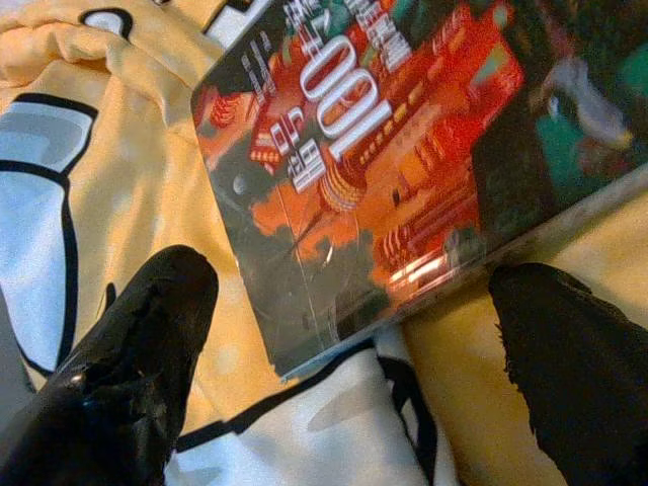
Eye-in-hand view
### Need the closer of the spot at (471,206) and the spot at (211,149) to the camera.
Out of the spot at (471,206) and the spot at (211,149), closest to the camera is the spot at (471,206).

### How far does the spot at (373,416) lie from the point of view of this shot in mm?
Looking through the camera, the spot at (373,416) is about 104 millimeters away.

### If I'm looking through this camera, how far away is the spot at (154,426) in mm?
Measured from the camera, the spot at (154,426) is 67 millimeters away.

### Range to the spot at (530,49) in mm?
The estimated depth of the spot at (530,49) from the camera is 95 millimeters.

